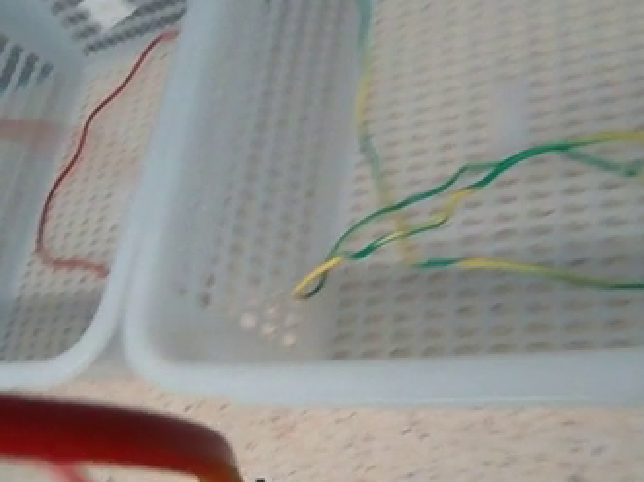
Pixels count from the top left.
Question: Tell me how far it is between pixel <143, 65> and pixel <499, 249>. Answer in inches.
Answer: 13.6 inches

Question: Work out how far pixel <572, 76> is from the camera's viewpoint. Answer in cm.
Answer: 38.9 centimetres

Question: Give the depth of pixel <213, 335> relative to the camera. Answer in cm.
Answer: 33.8 centimetres

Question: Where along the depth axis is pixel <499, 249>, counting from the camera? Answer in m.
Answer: 0.364 metres

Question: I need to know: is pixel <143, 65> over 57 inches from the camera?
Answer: no

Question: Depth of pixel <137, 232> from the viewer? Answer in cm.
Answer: 34.4 centimetres

